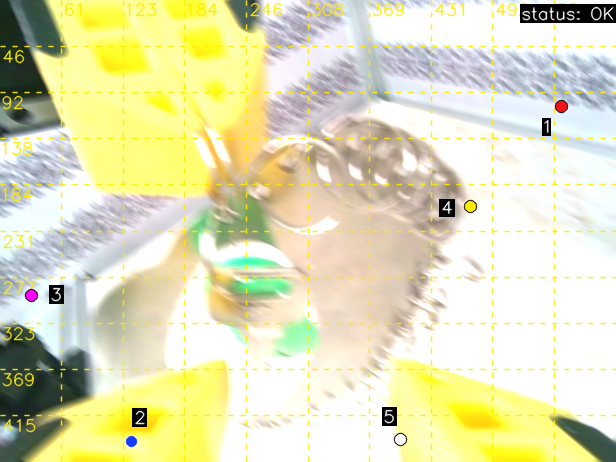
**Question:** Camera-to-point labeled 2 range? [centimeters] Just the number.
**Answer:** 5.9

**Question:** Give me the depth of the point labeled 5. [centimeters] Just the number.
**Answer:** 8.4

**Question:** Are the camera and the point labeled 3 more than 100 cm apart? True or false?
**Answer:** False

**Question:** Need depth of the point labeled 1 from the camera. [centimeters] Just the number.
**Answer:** 53.9

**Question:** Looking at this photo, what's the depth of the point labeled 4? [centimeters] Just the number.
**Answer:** 50.3

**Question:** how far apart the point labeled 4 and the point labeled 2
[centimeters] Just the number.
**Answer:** 51.2

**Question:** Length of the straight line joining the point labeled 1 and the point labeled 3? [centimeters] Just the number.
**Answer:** 94.9

